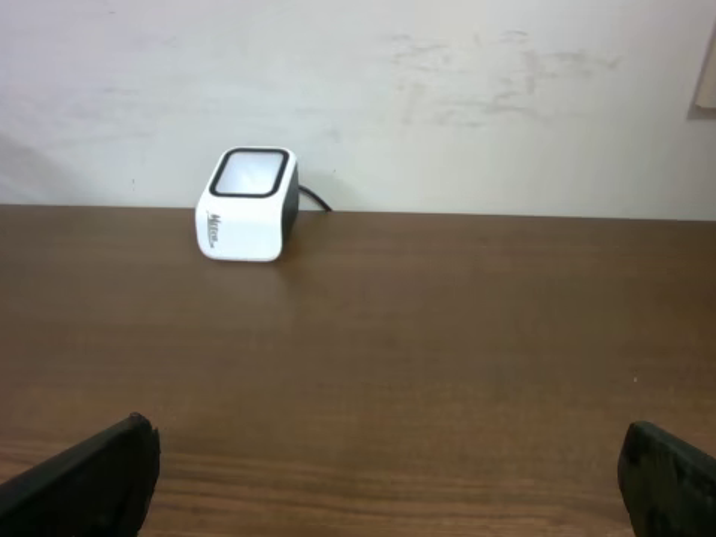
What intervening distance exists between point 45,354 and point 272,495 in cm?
23.6

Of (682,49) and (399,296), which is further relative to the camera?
(682,49)

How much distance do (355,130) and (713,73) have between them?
40.6cm

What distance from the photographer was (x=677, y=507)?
7.4 cm

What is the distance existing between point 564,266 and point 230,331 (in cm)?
34.0

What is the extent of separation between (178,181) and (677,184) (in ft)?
2.09

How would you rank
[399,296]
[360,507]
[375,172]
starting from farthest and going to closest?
1. [375,172]
2. [399,296]
3. [360,507]

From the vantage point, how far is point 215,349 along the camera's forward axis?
1.279ft

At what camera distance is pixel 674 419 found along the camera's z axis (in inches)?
12.20

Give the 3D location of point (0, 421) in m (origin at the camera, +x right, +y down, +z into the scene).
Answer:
(-0.234, 0.101, 0.330)

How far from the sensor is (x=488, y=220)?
1.974 ft

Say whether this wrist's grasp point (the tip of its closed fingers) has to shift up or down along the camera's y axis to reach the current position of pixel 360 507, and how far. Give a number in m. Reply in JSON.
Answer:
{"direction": "down", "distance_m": 0.097}

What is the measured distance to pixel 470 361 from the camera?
0.37 meters

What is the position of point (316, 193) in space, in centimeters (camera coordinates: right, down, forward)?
(-5.2, -9.8, 63.2)

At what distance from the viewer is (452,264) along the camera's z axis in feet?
1.66

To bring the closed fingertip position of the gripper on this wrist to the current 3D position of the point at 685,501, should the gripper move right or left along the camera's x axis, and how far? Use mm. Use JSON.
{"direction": "right", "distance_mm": 46}

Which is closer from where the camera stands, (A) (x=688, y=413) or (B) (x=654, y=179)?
(A) (x=688, y=413)

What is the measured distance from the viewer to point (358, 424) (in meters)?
0.32

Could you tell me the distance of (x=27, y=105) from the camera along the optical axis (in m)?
0.61

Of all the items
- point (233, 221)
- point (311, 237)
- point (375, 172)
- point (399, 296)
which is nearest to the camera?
point (399, 296)

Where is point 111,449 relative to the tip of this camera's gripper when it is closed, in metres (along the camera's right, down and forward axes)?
(-0.046, -0.005, -0.013)

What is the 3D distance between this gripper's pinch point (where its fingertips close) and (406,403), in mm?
246

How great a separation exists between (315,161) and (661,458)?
0.57 meters

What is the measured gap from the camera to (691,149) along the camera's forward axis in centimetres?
55.7

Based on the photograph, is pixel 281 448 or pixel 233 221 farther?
pixel 233 221

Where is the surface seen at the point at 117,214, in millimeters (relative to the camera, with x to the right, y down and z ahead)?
(-308, -70, 638)

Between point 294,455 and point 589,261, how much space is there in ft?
1.23
